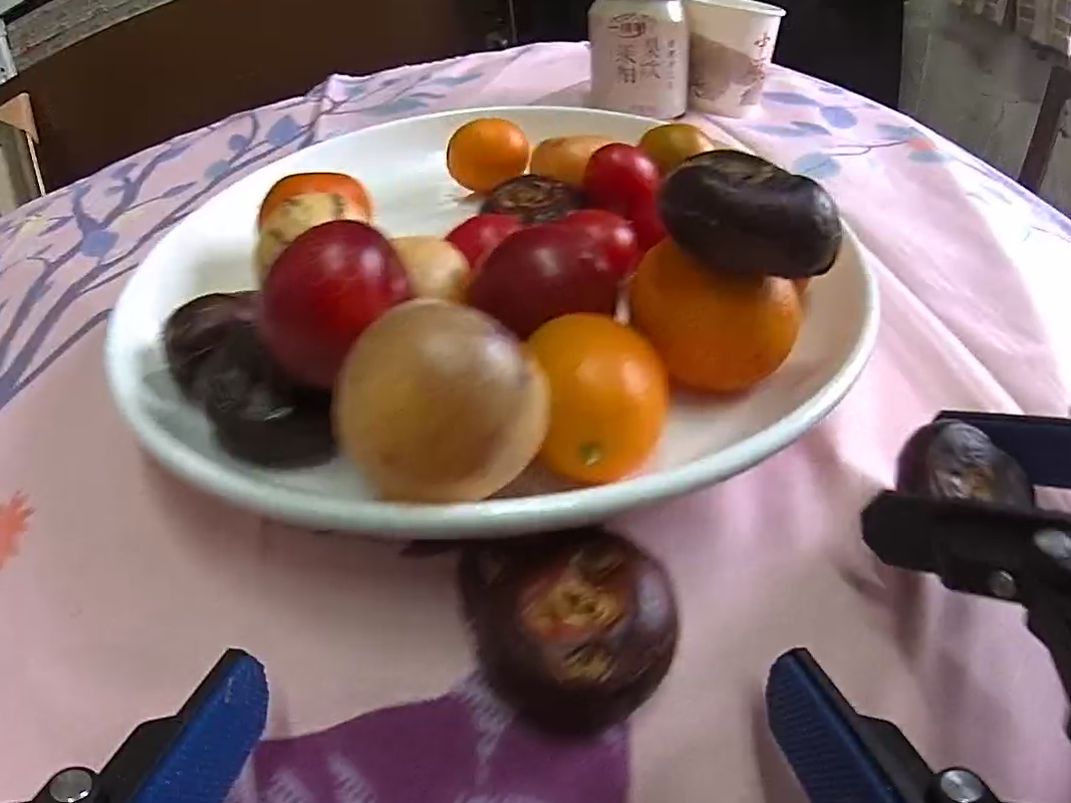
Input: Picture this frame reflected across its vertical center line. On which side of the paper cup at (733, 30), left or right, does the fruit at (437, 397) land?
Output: right
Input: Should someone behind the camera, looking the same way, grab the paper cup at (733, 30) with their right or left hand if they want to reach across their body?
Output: left
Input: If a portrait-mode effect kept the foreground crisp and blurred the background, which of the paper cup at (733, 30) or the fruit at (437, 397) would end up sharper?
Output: the fruit
